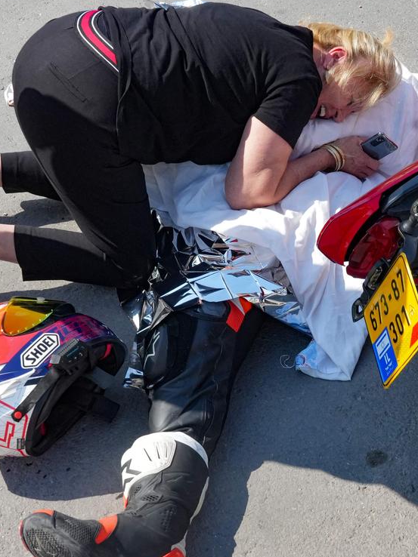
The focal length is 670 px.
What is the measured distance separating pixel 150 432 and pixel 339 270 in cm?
93

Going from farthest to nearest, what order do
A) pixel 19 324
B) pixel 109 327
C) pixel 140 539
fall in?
1. pixel 109 327
2. pixel 19 324
3. pixel 140 539

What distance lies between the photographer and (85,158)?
7.53 feet

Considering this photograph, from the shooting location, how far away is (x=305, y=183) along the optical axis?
2.57 metres

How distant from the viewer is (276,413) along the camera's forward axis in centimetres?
235

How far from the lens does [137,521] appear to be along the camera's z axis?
190cm

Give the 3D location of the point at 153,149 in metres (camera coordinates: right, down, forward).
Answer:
(-0.19, -0.45, 2.35)

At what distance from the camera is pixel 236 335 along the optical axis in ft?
7.84

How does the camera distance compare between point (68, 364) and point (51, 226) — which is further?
point (51, 226)

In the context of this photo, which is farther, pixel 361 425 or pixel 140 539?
pixel 361 425

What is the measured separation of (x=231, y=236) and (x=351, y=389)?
27.6 inches

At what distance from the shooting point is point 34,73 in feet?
7.38

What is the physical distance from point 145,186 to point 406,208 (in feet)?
3.29

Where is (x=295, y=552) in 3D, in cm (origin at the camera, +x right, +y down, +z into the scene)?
(26, 82, 200)

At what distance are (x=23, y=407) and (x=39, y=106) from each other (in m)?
0.99

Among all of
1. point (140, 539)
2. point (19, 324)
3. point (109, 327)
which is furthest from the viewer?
point (109, 327)

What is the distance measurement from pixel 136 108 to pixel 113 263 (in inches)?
25.2

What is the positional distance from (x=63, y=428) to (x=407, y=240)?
127 centimetres

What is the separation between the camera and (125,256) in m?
2.53

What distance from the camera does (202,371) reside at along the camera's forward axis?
7.36ft

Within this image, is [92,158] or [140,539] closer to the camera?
[140,539]

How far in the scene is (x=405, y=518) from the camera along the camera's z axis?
6.76ft

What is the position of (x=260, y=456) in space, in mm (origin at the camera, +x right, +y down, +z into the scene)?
(171, 596, 2240)
